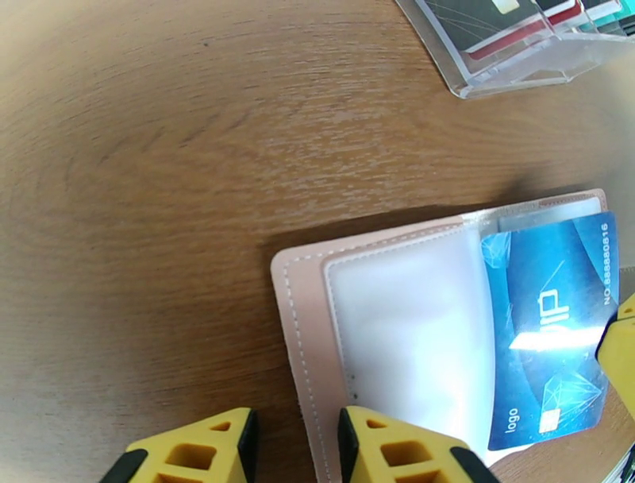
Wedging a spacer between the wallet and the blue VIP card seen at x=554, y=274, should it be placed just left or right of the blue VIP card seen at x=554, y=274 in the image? left
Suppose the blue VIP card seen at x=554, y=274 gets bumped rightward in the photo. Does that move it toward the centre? no
